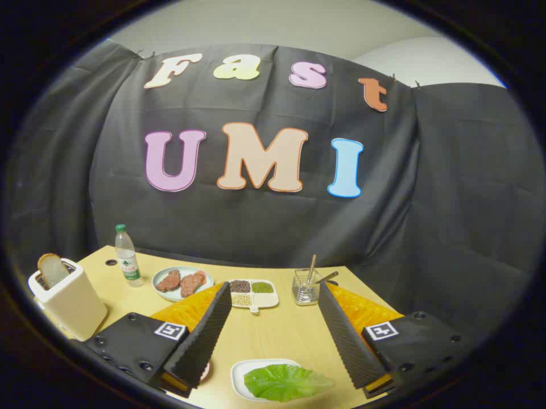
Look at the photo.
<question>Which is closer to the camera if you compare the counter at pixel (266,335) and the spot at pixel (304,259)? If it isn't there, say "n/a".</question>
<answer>The counter at pixel (266,335).</answer>
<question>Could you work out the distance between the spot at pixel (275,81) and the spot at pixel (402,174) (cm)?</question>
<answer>89.5 cm.</answer>
